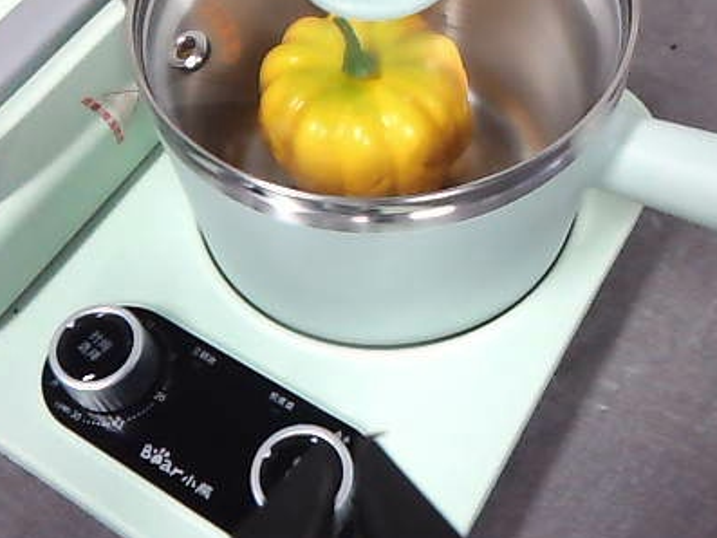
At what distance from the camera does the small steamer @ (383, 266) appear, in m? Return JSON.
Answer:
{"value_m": 0.244}
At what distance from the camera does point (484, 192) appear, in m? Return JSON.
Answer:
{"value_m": 0.220}
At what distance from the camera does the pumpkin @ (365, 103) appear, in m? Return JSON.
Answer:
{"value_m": 0.289}
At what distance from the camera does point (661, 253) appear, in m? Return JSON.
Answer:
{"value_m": 0.374}
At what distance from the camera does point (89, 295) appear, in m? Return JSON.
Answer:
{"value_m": 0.312}
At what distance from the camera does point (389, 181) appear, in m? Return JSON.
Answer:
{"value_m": 0.293}
